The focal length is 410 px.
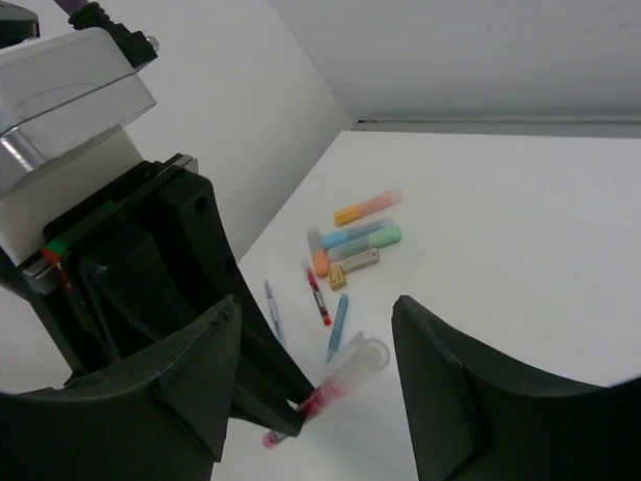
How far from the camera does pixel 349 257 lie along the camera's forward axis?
0.592 meters

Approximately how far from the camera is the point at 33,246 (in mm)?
140

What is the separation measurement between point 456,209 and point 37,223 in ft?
1.585

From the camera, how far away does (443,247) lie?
50.9 cm

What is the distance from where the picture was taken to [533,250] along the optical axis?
437 mm

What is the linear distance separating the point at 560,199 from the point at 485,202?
0.279 feet

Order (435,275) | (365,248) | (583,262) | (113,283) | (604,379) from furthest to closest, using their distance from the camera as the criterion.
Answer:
(365,248) → (435,275) → (583,262) → (604,379) → (113,283)

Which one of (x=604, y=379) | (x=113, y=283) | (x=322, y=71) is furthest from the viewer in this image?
(x=322, y=71)

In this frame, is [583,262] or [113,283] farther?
[583,262]

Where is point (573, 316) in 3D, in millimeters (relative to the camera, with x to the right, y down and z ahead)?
(235, 71, 374)

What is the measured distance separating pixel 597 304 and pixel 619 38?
30.5 cm

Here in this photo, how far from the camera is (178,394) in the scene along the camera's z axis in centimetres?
8.3

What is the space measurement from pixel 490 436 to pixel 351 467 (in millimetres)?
395

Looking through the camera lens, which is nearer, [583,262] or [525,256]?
[583,262]

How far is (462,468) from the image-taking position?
7.8 cm

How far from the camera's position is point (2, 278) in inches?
6.82

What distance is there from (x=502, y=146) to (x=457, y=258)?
0.188 metres

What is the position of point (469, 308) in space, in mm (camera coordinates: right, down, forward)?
(161, 74, 439)

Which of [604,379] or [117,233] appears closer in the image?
[117,233]

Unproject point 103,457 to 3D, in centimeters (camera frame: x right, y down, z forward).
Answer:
(-3.1, 3.1, 5.7)

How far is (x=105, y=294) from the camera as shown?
0.439 feet

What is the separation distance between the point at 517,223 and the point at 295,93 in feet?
1.816

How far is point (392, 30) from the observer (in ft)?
2.126
